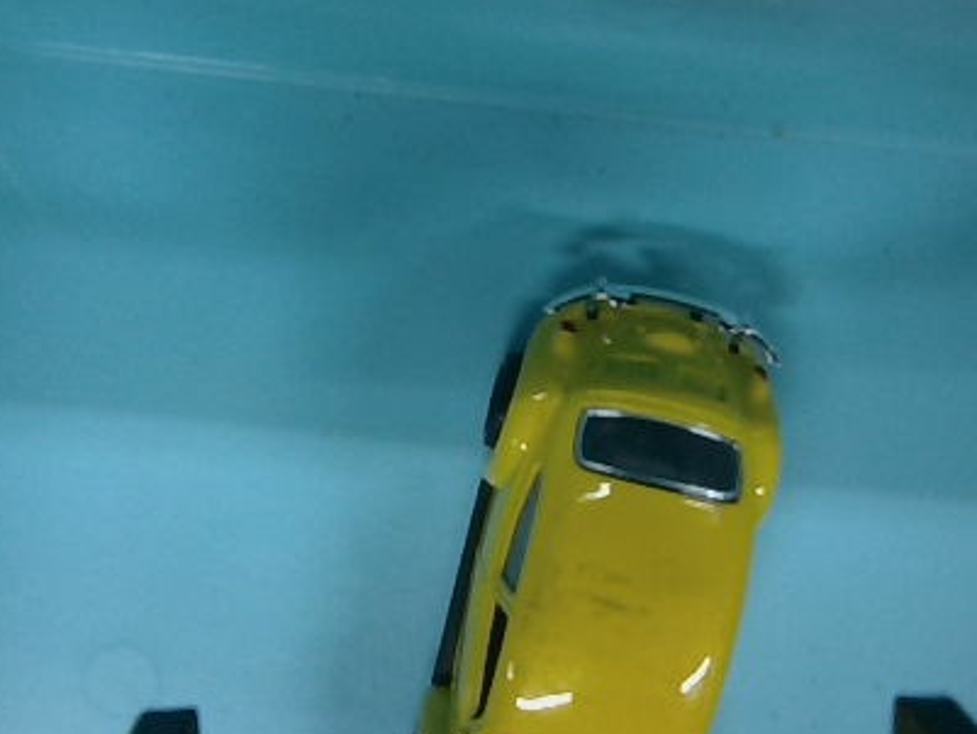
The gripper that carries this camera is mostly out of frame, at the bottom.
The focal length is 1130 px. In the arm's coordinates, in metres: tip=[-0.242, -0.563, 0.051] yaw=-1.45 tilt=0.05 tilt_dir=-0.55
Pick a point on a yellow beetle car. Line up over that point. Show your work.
Yellow beetle car: at (632, 430)
Where the gripper would land: (529, 687)
Gap right in the picture ≈ 0.016 m
Gap up in the picture ≈ 0.039 m
Picture right, in the arm's axes = (cos(yaw), sin(yaw)) = (cos(-1.45), sin(-1.45)) = (0.121, -0.993)
Picture up, in the arm's axes = (-sin(yaw), cos(yaw)) = (0.993, 0.121)
Move = gap right × picture right + gap up × picture up = 0.016 × (0.121, -0.993) + 0.039 × (0.993, 0.121) = (0.041, -0.011) m
Goal = tip + move = (-0.242, -0.563) + (0.041, -0.011) = (-0.201, -0.574) m
Length of the move = √(0.041² + (-0.011)²) = 0.042 m
Already lined up (within 0.02 m)? 0.042 ≥ 0.02, so no
